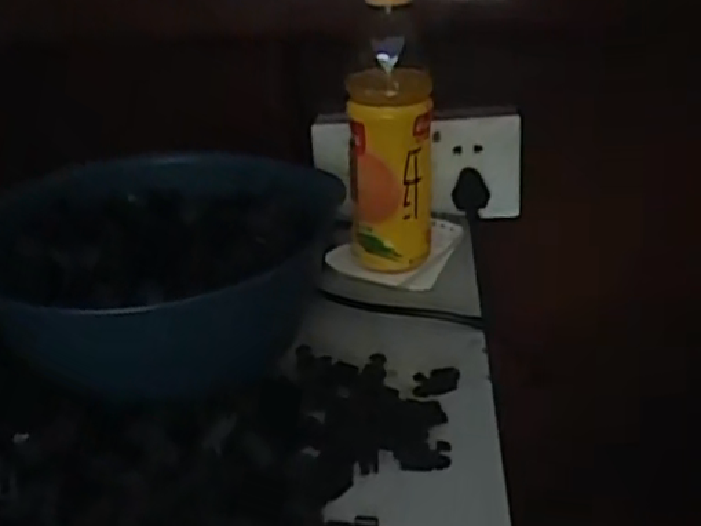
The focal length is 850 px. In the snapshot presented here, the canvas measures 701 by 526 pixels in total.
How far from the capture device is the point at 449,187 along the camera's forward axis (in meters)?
0.717

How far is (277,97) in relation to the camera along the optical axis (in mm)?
657

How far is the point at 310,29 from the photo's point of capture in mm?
569

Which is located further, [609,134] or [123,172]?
[609,134]

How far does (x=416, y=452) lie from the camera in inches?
17.37

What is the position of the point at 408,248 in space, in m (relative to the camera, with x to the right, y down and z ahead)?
(0.041, -0.010, 0.607)

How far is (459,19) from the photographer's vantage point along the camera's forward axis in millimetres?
625

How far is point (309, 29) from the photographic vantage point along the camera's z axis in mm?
570

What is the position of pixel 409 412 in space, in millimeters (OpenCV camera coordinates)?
(33, 82, 469)

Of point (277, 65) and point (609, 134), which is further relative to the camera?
point (609, 134)

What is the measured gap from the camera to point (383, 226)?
59.8cm

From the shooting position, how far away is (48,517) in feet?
1.246

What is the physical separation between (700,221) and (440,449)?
1.986 feet

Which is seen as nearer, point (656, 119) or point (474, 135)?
point (474, 135)

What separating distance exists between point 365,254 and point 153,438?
23.9 centimetres

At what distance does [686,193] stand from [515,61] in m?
0.299

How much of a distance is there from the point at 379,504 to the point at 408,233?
0.235 metres

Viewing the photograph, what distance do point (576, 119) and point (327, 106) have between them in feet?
0.974

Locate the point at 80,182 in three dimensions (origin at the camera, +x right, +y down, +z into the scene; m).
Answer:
(-0.175, -0.052, 0.546)

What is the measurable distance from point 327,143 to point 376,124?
14.2cm

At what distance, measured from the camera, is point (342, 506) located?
41.4 cm

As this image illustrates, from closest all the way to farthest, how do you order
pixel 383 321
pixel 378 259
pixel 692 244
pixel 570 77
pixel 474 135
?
pixel 383 321
pixel 378 259
pixel 474 135
pixel 570 77
pixel 692 244

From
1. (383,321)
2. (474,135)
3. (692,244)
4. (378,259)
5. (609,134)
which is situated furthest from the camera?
(692,244)
